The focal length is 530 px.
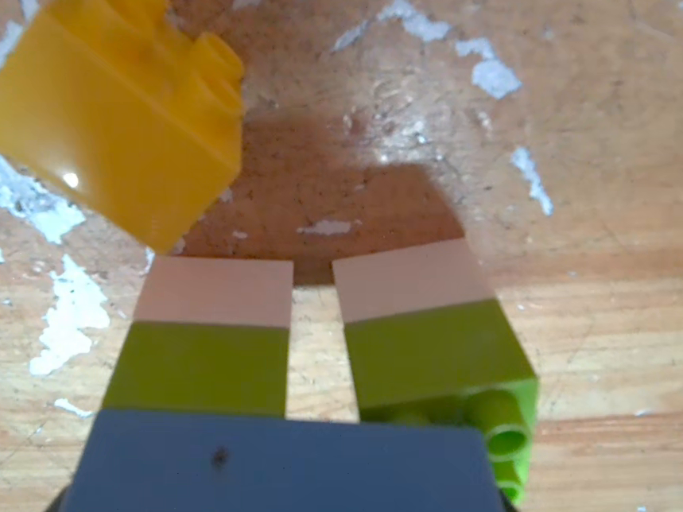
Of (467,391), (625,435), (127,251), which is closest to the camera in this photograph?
(467,391)

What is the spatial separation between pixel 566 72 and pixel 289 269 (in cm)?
6.6

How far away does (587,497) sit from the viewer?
20.3 cm

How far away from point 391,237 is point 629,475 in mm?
131

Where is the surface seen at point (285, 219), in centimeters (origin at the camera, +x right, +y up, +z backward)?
(-1.3, 0.8, -11.8)

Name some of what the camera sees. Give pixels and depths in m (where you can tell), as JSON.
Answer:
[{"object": "half-built giraffe", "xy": [205, 364]}, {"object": "yellow brick", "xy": [114, 110], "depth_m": 0.066}]

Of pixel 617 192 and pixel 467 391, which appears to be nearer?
pixel 467 391

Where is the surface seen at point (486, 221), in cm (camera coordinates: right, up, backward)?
(3.2, 0.8, -12.6)

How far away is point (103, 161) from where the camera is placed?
0.069 m

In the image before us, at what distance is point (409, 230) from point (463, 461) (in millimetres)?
54

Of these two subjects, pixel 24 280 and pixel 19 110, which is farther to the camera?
pixel 24 280

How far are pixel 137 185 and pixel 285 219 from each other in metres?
0.048

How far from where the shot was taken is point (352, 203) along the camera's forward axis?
4.63 inches

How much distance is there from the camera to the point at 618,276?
0.142 meters

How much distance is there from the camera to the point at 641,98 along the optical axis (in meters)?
0.114

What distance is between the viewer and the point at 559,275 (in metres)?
0.139

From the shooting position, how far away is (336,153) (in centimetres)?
11.0

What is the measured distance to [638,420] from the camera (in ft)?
0.591
